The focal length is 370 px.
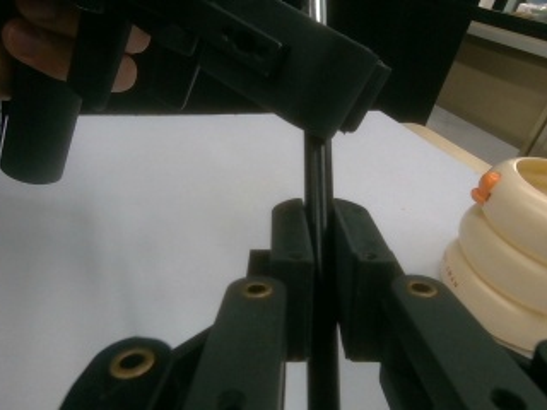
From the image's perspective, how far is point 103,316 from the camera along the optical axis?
8.27 inches

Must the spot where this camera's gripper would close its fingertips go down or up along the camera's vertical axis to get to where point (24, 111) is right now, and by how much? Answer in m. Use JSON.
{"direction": "up", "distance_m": 0.049}

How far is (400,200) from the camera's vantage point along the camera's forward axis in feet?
1.213

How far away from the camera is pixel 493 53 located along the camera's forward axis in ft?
4.899

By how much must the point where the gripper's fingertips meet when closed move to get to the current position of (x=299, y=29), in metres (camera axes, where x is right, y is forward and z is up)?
(-0.005, -0.028, 0.046)

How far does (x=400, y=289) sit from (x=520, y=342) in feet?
0.710

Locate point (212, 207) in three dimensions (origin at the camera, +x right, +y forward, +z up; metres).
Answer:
(-0.050, 0.310, -0.002)

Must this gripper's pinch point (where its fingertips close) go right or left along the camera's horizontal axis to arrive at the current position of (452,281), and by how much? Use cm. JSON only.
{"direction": "right", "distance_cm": 11.1}

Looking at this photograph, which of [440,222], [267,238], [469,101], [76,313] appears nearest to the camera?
[76,313]

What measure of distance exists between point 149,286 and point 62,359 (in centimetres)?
6.1

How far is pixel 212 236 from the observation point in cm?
28.0

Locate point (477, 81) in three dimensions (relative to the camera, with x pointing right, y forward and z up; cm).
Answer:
(88.0, 157.3, 53.4)

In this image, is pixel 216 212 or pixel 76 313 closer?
pixel 76 313

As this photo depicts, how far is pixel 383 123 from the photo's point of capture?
0.544 metres

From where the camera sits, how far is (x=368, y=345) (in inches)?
3.06

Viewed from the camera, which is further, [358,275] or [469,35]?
[469,35]

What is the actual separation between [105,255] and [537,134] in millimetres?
1605

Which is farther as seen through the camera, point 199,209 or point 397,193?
point 397,193

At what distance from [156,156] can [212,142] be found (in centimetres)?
6.7

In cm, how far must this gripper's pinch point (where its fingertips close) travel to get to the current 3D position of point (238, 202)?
21.4

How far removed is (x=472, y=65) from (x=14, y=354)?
184.3 centimetres

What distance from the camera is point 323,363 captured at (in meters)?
0.083

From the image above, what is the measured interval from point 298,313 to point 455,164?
1.496 feet

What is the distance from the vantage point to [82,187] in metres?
0.304

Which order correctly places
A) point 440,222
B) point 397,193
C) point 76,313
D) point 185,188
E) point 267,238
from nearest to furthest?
point 76,313 → point 267,238 → point 185,188 → point 440,222 → point 397,193

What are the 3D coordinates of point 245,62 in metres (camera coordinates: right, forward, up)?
(-0.007, 0.090, 0.035)

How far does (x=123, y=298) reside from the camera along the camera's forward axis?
0.223 m
